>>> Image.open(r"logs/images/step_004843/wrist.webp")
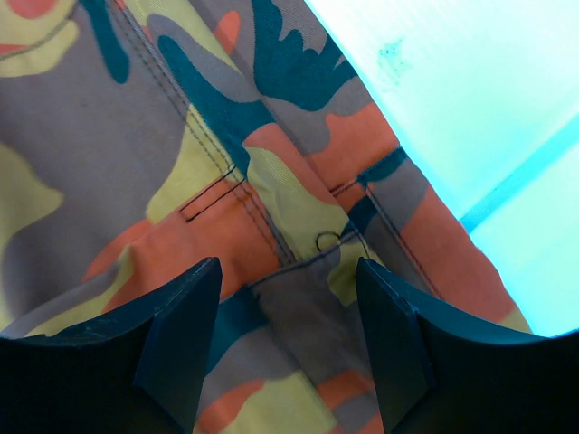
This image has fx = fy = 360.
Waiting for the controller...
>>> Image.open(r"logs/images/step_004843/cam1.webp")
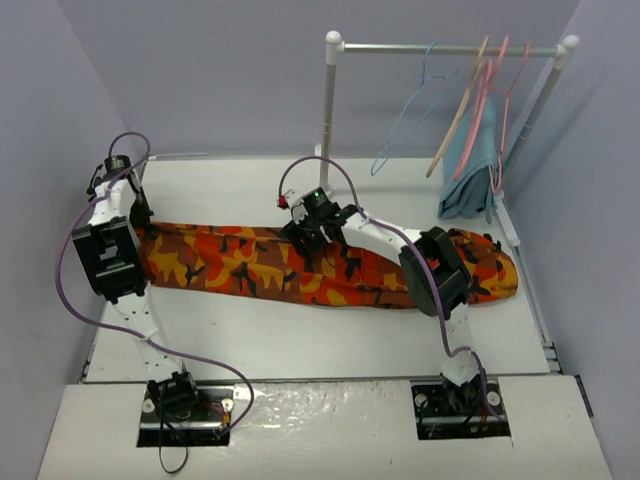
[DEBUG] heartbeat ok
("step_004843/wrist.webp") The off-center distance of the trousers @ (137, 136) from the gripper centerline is 67 mm left.
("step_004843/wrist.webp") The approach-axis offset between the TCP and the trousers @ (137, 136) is 48 mm.
